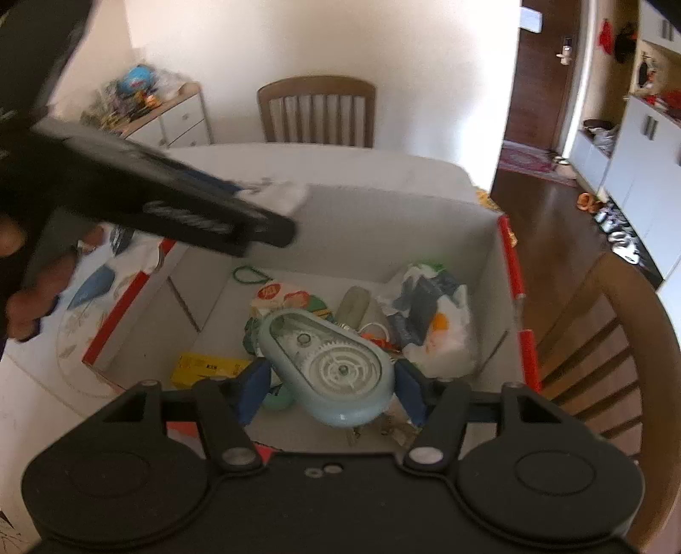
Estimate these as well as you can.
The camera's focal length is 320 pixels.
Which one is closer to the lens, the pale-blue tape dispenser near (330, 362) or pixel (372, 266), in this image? The pale-blue tape dispenser near (330, 362)
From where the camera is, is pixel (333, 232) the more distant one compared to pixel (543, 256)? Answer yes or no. No
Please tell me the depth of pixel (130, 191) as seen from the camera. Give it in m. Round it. Approximately 0.08 meters
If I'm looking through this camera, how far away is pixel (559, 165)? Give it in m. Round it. Approximately 2.01 meters
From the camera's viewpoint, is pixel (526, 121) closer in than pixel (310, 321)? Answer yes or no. No
